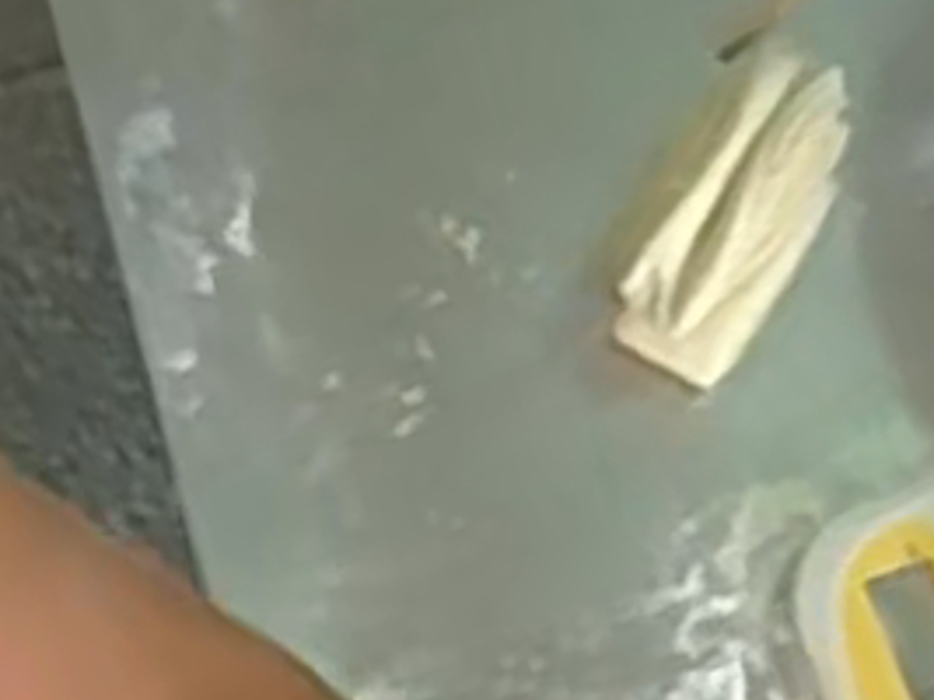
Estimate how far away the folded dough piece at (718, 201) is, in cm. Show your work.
Edge pixels: (835, 66), (657, 375)
Actual size ≈ 10.3 cm
Size in the image = √((835 − 657)² + (375 − 66)²) = 357 px
Focal length ≈ 2240 px
Distance from the camera = focal length × actual size / size in the image = 2240 × 10.3 / 357 = 64.6 cm
